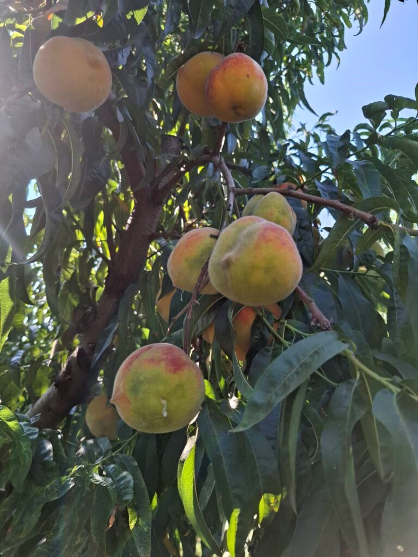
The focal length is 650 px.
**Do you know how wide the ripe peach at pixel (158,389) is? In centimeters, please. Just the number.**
7.5

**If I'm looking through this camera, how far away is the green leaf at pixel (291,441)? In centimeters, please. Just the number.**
48.4

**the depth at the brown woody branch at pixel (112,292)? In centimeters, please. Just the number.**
99.8

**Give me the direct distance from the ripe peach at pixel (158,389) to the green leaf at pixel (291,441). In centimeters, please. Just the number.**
12.3

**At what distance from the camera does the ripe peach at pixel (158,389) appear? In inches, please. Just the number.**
21.5

